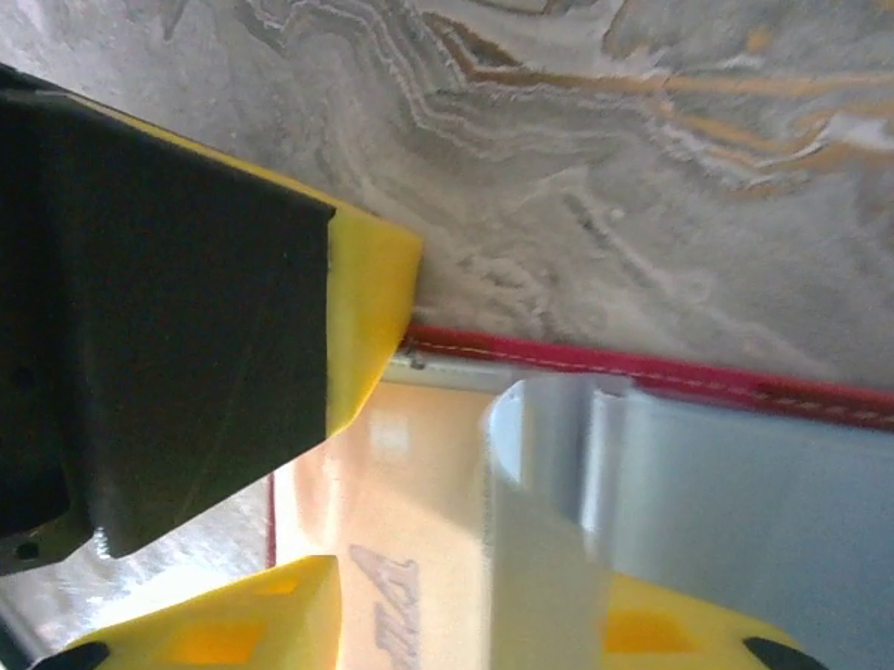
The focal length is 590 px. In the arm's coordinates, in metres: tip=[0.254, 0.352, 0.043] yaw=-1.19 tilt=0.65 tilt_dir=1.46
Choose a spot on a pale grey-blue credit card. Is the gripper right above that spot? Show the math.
Pale grey-blue credit card: pixel (544, 554)
Spot straight below the gripper: (496, 521)
Offset right in the picture ~ 0.017 m
Offset up in the picture ~ 0.006 m (measured parallel to the ground, though from here the point appears below the landing spot)
Picture right, in the arm's axes = (cos(yaw), sin(yaw)) = (cos(-1.19), sin(-1.19)) = (0.372, -0.928)
Picture up, in the arm's axes = (-sin(yaw), cos(yaw)) = (0.928, 0.372)
Move = offset right * picture right + offset up * picture up = 0.017 * (0.372, -0.928) + 0.006 * (0.928, 0.372) = (0.012, -0.014) m
New position = tip + move = (0.254, 0.352) + (0.012, -0.014) = (0.266, 0.338) m
Length of the move = sqrt(0.012**2 + (-0.014)**2) = 0.018 m
Lined up (within 0.02 m)? 0.018 < 0.02, so yes
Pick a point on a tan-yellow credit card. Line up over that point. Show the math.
Tan-yellow credit card: pixel (424, 539)
Spot straight below the gripper: (496, 521)
Offset right in the picture ~ -0.018 m
Offset up in the picture ~ -0.009 m
Picture right, in the arm's axes = (cos(yaw), sin(yaw)) = (cos(-1.19), sin(-1.19)) = (0.372, -0.928)
Picture up, in the arm's axes = (-sin(yaw), cos(yaw)) = (0.928, 0.372)
Move = offset right * picture right + offset up * picture up = -0.018 * (0.372, -0.928) + (-0.009) * (0.928, 0.372) = (-0.015, 0.013) m
New position = tip + move = (0.254, 0.352) + (-0.015, 0.013) = (0.239, 0.365) m
Length of the move = sqrt((-0.015)**2 + 0.013**2) = 0.01985 m
Already lined up (within 0.02 m)? 0.01985 < 0.02, so yes
